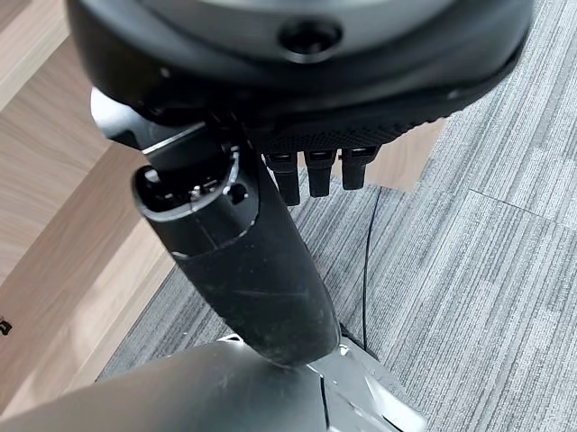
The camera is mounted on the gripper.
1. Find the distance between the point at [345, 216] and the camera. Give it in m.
0.558 m
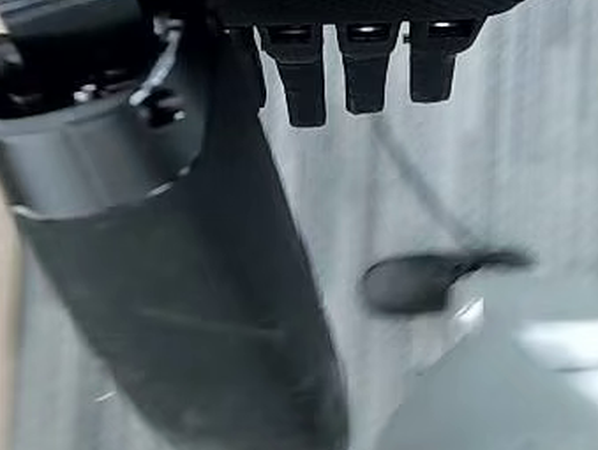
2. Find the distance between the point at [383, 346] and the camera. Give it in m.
0.552 m
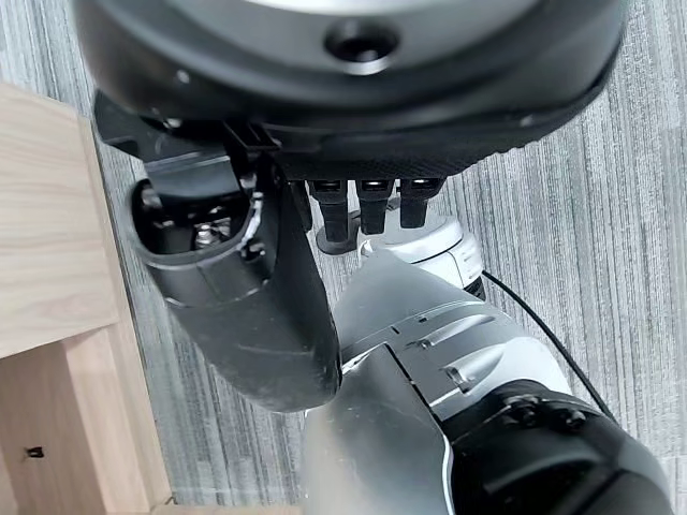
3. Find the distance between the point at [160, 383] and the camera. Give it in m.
0.627 m
